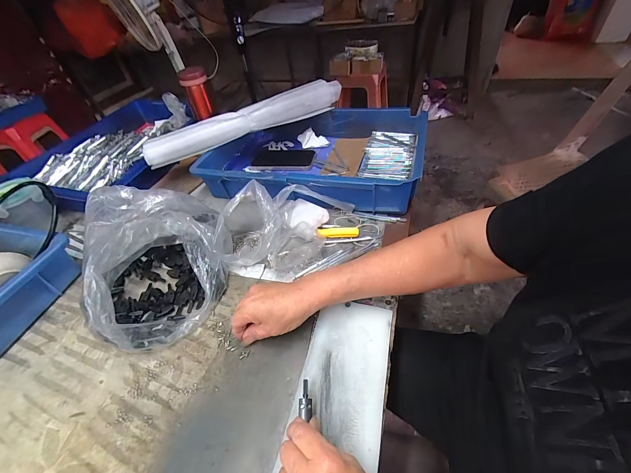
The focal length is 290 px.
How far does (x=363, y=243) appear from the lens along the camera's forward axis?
46.7 cm

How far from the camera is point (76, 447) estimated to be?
1.017ft

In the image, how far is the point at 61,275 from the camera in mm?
449

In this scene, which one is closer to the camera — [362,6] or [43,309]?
[43,309]

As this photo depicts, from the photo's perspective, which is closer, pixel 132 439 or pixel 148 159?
pixel 132 439

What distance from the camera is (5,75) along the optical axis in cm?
147.0

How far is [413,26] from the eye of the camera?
1.403m

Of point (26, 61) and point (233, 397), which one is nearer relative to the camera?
point (233, 397)

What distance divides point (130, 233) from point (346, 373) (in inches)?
13.48

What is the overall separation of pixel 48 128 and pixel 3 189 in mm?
1403

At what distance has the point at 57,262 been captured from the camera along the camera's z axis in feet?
1.456

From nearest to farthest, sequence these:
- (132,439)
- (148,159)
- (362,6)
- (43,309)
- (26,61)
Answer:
(132,439), (43,309), (148,159), (362,6), (26,61)

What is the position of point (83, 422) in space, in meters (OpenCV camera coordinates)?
(-0.264, 0.211, 0.327)

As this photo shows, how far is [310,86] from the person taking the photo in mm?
608

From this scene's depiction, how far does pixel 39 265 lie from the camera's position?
411 millimetres

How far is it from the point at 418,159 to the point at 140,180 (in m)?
0.589

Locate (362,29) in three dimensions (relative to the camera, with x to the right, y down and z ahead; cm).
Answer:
(23.3, -102.7, 142.2)

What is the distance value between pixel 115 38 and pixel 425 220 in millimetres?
2020

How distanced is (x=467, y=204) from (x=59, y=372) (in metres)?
1.460

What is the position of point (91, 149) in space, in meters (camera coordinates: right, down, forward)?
(-0.525, -0.203, 0.673)

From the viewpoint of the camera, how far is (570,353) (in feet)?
0.641

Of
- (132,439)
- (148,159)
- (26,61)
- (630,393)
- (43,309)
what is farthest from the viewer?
(26,61)

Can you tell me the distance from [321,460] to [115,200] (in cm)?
40.7
